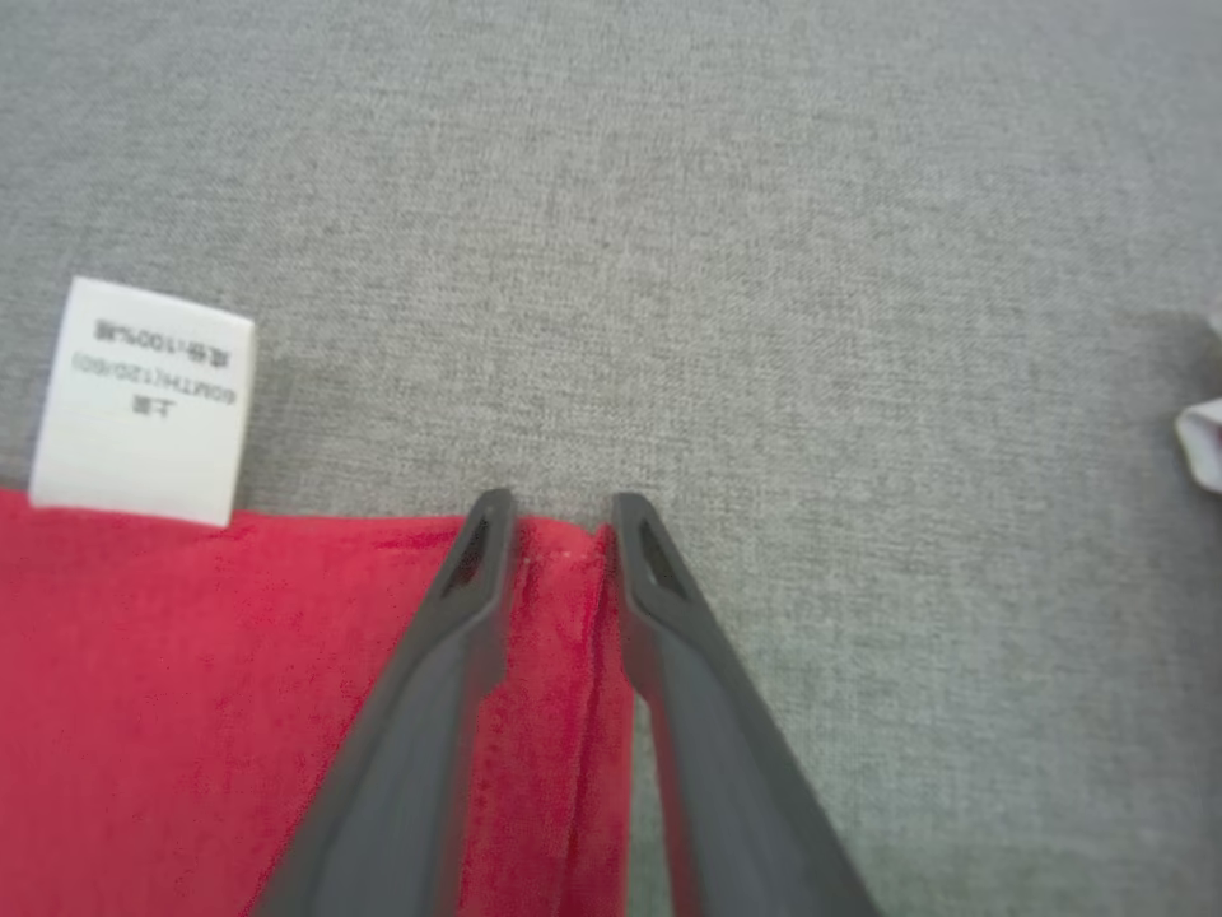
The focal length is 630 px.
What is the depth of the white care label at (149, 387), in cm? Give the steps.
True size ~ 3.2 cm
Endpoints: (128, 512), (166, 296)
Size in pixels = sqrt((166 - 128)**2 + (512 - 296)**2) = 219 px
Distance from the camera = focal length * true size / size in pixels = 630 * 3.2 / 219 = 9.2 cm
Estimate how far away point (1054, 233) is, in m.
0.127
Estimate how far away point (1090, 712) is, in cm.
9.5
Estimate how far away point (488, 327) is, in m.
0.115
